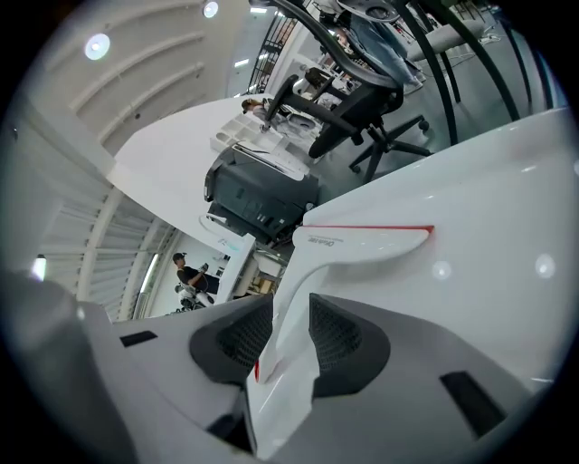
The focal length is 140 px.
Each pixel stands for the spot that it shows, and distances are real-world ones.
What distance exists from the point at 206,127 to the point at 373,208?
338.6cm

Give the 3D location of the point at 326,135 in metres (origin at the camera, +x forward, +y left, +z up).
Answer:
(0.576, -0.179, 0.452)

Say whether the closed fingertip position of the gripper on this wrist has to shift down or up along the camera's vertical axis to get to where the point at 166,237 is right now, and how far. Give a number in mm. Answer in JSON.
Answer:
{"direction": "down", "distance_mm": 214}

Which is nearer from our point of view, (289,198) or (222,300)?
(222,300)

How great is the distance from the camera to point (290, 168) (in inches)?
54.32

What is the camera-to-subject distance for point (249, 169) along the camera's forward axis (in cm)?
110.7

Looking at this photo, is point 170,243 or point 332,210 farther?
point 170,243

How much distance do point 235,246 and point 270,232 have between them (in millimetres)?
443

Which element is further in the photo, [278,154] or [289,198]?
[278,154]

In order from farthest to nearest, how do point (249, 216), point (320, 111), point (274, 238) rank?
point (274, 238)
point (249, 216)
point (320, 111)

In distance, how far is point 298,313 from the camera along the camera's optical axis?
0.471 ft

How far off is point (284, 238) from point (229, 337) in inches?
54.62

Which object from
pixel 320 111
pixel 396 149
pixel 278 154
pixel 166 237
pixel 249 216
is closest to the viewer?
pixel 320 111

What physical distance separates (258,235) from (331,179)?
1.05 meters

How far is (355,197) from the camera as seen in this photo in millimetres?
129

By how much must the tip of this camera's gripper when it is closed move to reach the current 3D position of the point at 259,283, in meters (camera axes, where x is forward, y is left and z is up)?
(1.861, 0.448, -0.769)

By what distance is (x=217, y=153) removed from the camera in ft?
7.20

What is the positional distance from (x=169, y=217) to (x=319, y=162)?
6.990ft

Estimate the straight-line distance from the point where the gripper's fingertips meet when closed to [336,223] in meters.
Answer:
0.09

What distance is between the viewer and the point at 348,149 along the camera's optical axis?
1322 millimetres

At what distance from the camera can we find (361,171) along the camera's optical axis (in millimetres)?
964

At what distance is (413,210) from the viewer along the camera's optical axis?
0.07 meters

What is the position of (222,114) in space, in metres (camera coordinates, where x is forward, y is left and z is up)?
(2.318, 1.481, 2.523)

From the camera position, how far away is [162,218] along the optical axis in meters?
1.11

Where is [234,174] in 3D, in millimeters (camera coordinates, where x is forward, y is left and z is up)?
(1060, 457, 457)

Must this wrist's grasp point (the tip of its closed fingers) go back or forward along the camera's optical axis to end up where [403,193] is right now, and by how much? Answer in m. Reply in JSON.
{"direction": "back", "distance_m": 0.023}

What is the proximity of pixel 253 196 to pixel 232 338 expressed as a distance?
1.17 metres
